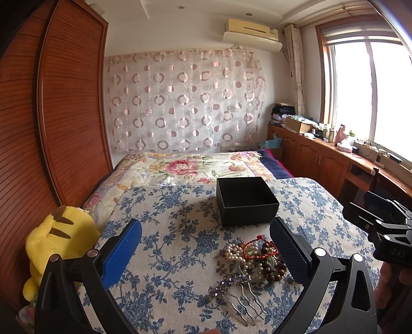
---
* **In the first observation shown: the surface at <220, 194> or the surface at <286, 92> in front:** surface at <220, 194>
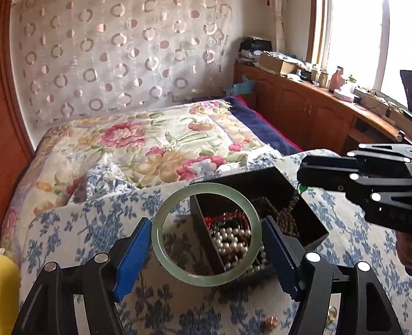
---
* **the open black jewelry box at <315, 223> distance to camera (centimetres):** 19
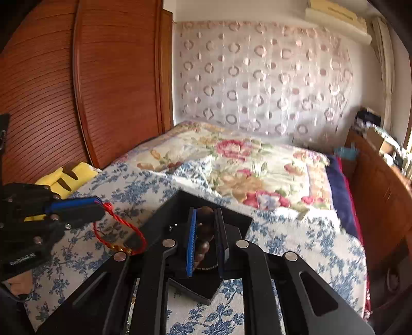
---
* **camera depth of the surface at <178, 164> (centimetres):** 95
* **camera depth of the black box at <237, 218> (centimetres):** 21
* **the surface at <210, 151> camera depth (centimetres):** 109
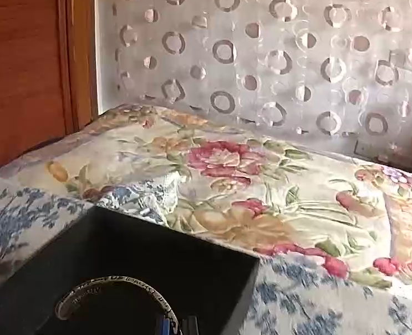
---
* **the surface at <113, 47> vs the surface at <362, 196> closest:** surface at <362, 196>
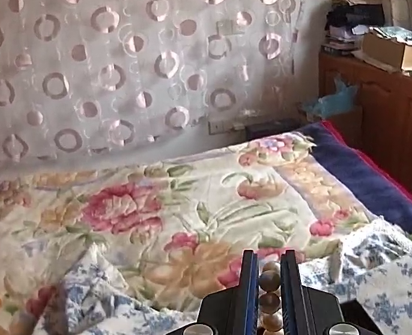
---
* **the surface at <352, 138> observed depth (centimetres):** 190
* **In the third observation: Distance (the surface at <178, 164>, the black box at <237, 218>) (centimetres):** 77
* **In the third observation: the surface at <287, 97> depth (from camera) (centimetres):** 154
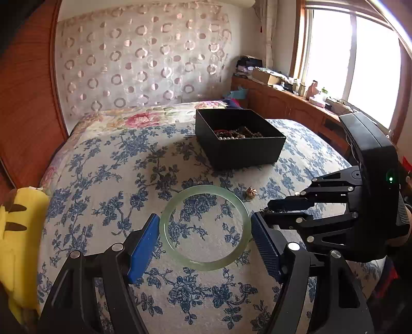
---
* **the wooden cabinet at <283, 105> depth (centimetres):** 139
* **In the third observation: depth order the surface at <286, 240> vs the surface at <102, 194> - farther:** surface at <102, 194>
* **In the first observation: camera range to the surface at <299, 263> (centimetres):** 6
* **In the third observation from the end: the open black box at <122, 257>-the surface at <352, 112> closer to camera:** open black box at <122, 257>
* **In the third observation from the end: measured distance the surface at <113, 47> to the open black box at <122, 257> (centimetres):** 221
